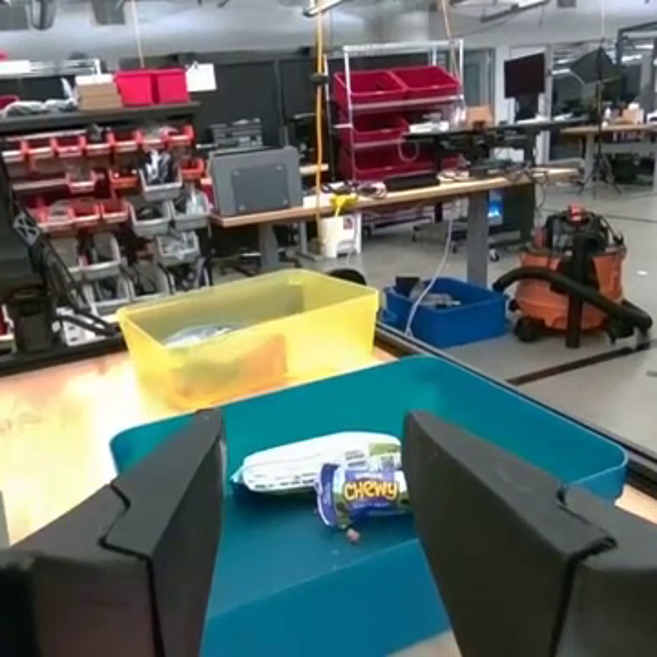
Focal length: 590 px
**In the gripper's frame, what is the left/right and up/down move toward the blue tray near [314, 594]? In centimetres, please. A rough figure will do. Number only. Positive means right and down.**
1, 14

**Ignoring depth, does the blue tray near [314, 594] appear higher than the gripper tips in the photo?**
no

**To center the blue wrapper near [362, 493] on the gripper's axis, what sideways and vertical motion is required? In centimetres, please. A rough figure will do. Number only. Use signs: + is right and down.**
6, 18

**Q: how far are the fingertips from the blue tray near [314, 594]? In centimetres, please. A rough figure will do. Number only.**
18

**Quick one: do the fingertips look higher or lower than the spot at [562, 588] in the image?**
higher

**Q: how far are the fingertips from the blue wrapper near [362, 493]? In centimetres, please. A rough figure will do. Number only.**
29

